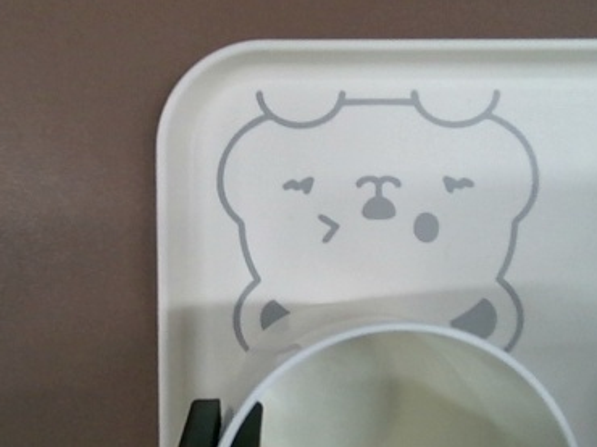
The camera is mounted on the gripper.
1. depth of the point at (x=454, y=158)
No need to be exact. Reply in plain English.
21 cm.
2. Work out how far the point at (x=163, y=136) is from the camera's viewpoint. No need to be exact. Reply in plain English.
Somewhere near 19 cm.
3. Say the depth of the point at (x=270, y=66). No need to be exact. Reply in plain English.
I'd estimate 20 cm.
4. What's the camera's distance to the point at (x=204, y=202)? No need to be exact. Reply in plain English.
It's about 20 cm away.
5. I need the actual distance from the point at (x=204, y=202) to the point at (x=583, y=87), not the on-screen one. No need to be exact. Reply in plain English.
Looks like 13 cm.
